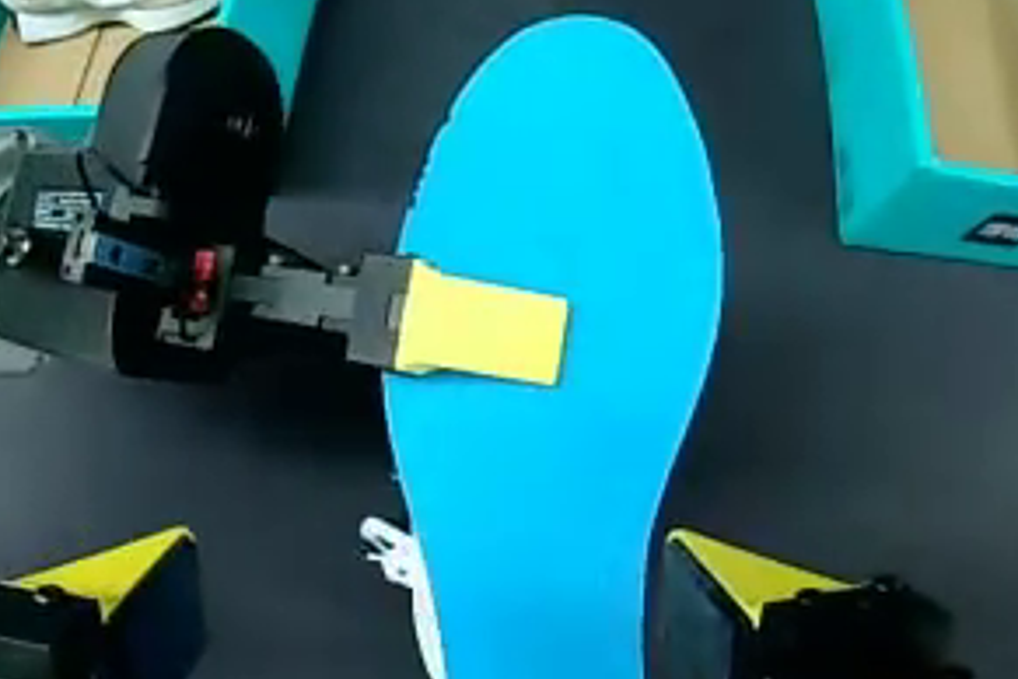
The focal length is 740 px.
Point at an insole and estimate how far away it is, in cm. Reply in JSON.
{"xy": [568, 180], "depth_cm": 19.1}
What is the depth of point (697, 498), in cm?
44.7
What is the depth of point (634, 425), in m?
0.17
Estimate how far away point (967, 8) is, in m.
0.50
